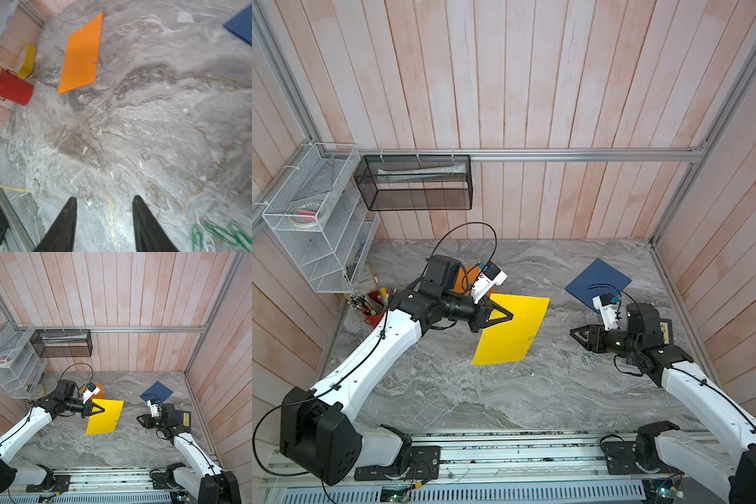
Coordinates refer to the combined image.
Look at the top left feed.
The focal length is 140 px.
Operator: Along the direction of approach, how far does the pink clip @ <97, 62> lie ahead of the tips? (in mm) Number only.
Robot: 326
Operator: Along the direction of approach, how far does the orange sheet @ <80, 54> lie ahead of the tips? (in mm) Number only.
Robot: 402
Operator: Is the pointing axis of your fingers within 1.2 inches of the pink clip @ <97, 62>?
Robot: No.
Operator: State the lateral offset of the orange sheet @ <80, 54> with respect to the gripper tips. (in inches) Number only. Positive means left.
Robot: 3.2
